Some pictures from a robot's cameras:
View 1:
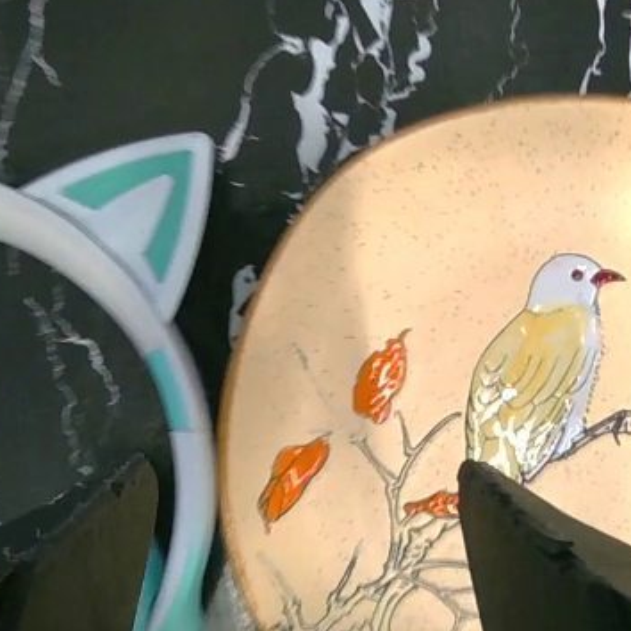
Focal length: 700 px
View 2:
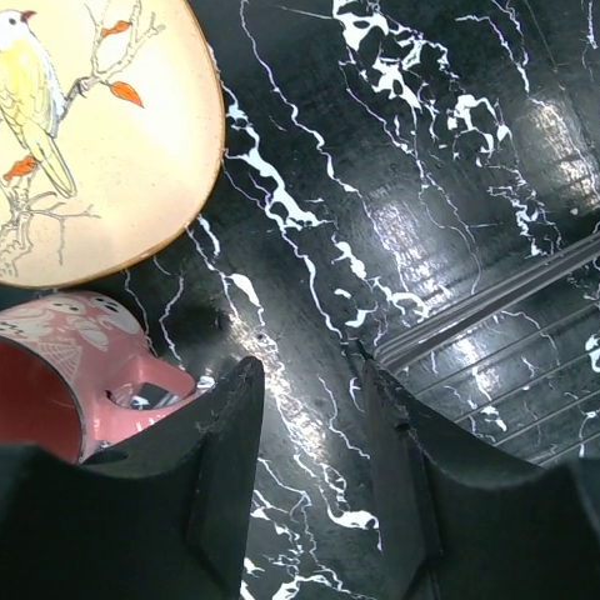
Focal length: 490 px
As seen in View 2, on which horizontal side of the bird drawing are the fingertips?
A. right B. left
A
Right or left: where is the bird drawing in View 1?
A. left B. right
B
